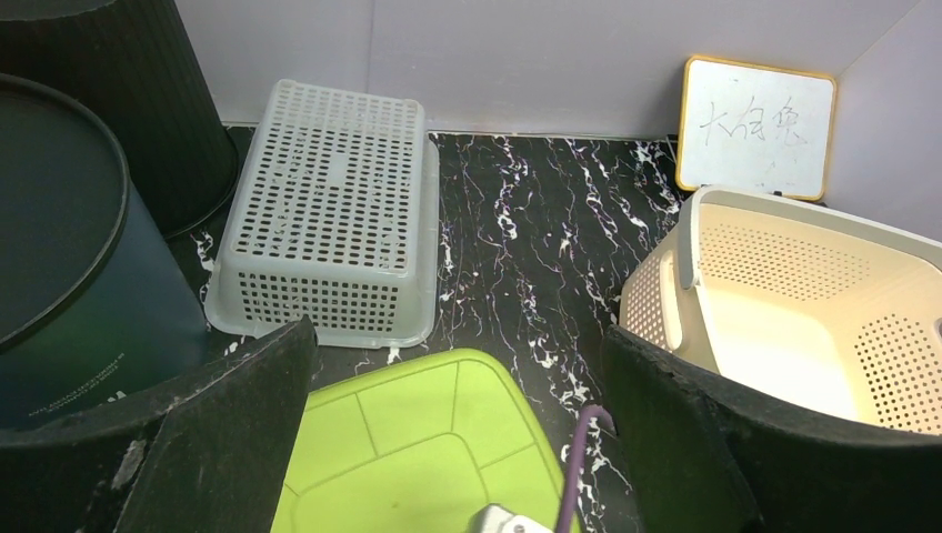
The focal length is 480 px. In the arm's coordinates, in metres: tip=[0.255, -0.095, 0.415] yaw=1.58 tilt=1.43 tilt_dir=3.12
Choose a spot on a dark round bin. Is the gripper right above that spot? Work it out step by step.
Dark round bin: at (102, 324)
Spot straight below the gripper: (376, 481)
Gap right in the image ≈ -0.197 m
Gap up in the image ≈ 0.070 m
Image right, in the arm's axes = (cos(yaw), sin(yaw)) = (cos(1.58), sin(1.58)) = (-0.009, 1.000)
Image up, in the arm's axes = (-sin(yaw), cos(yaw)) = (-1.000, -0.009)
Move = gap right × image right + gap up × image up = -0.197 × (-0.009, 1.000) + 0.070 × (-1.000, -0.009) = (-0.068, -0.198) m
Goal = tip + move = (0.255, -0.095) + (-0.068, -0.198) = (0.187, -0.293) m
Length of the move = √((-0.068)² + (-0.198)²) = 0.209 m
Lined up (within 0.02 m)? 0.209 ≥ 0.02, so no
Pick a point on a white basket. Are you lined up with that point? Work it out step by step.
White basket: at (328, 249)
Spot straight below the gripper: (376, 481)
Gap right in the image ≈ -0.074 m
Gap up in the image ≈ 0.218 m
Image right, in the arm's axes = (cos(yaw), sin(yaw)) = (cos(1.58), sin(1.58)) = (-0.009, 1.000)
Image up, in the arm's axes = (-sin(yaw), cos(yaw)) = (-1.000, -0.009)
Move = gap right × image right + gap up × image up = -0.074 × (-0.009, 1.000) + 0.218 × (-1.000, -0.009) = (-0.217, -0.076) m
Goal = tip + move = (0.255, -0.095) + (-0.217, -0.076) = (0.038, -0.171) m
Length of the move = √((-0.217)² + (-0.076)²) = 0.230 m
Lined up (within 0.02 m)? 0.230 ≥ 0.02, so no
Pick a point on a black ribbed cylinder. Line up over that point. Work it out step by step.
Black ribbed cylinder: at (106, 49)
Spot straight below the gripper: (376, 481)
Gap right in the image ≈ -0.263 m
Gap up in the image ≈ 0.293 m
Image right, in the arm's axes = (cos(yaw), sin(yaw)) = (cos(1.58), sin(1.58)) = (-0.009, 1.000)
Image up, in the arm's axes = (-sin(yaw), cos(yaw)) = (-1.000, -0.009)
Move = gap right × image right + gap up × image up = -0.263 × (-0.009, 1.000) + 0.293 × (-1.000, -0.009) = (-0.291, -0.266) m
Goal = tip + move = (0.255, -0.095) + (-0.291, -0.266) = (-0.036, -0.361) m
Length of the move = √((-0.291)² + (-0.266)²) = 0.394 m
Lined up before the move (within 0.02 m)? 0.394 ≥ 0.02, so no
